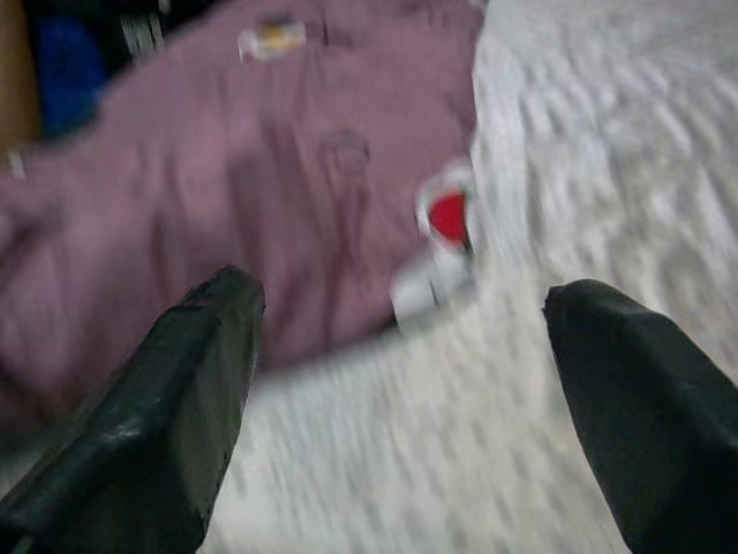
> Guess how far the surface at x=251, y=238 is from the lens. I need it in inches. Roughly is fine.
9 inches.
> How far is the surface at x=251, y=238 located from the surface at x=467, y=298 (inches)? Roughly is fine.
5 inches.
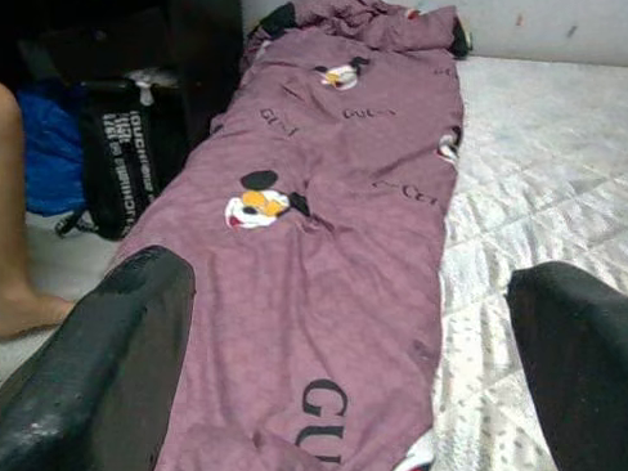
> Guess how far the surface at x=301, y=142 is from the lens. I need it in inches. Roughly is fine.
35 inches.
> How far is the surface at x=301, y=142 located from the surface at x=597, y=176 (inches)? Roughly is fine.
19 inches.
